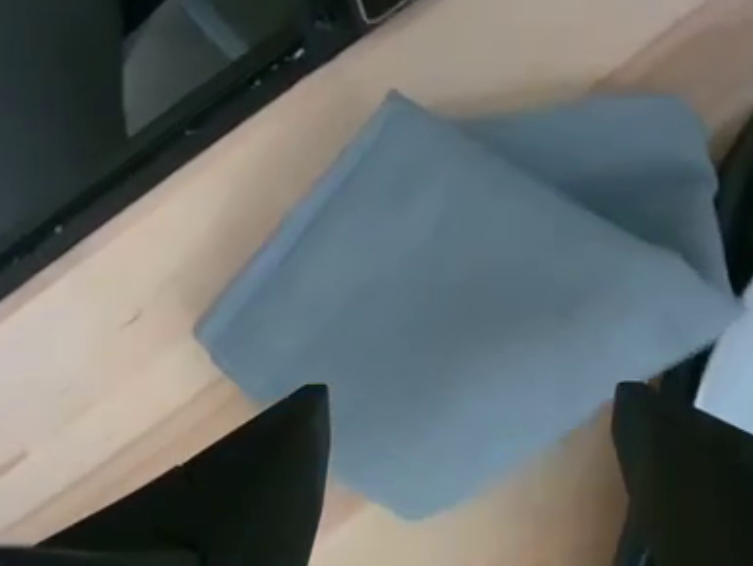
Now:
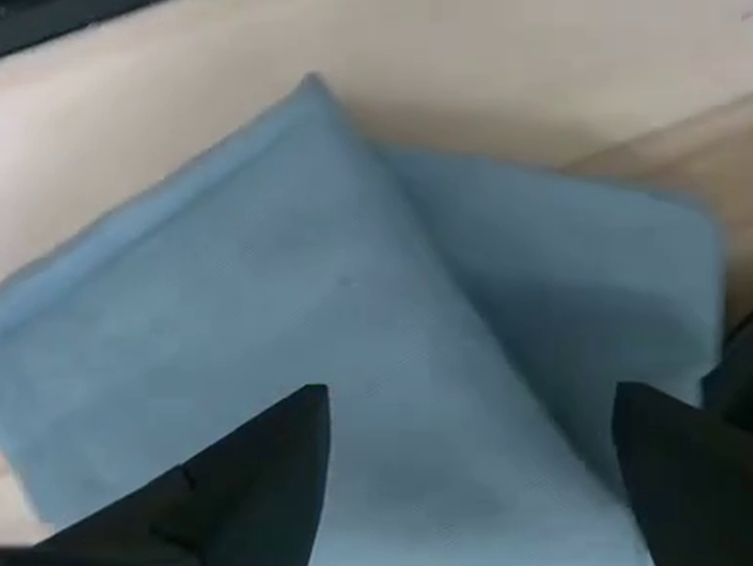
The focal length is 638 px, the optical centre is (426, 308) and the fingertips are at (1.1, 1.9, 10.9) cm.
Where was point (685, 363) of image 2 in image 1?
[700, 188]
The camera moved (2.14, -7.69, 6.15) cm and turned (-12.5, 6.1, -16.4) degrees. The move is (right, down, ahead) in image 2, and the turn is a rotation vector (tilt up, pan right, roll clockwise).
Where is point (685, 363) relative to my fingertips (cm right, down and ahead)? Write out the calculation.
In image 1: (700, 188)
Lens distortion: small
Without the rotation = (700, 188) rotated by (12.5, -6.1, 16.4) degrees = (678, 122)
Parallax in y = 122 - 363 = -241 px
Pixels from centre = 122 - 308 = -186 px
Depth = (focal length * move down - pixels from centre * move ahead) / parallax = (638 * (-7.69) - (-186) * 6.15) / (-241) = (-4906.22 - (-1143.9)) / (-241) = -3762.32 / (-241) = 15.6 cm
Right of the camera = (x - centre x) * depth / focal length = (685 - 426) * 15.6 / 638 = 6.3 cm
Down from the camera = (y - centre y) * depth / focal length = (363 - 308) * 15.6 / 638 = 1.3 cm
Offset = (right, down, depth) - fingertips = (6.3, 1.3, 15.6) - (1.1, 1.9, 10.9) = (5.2, -0.6, 4.7) cm
Between the fingers? no
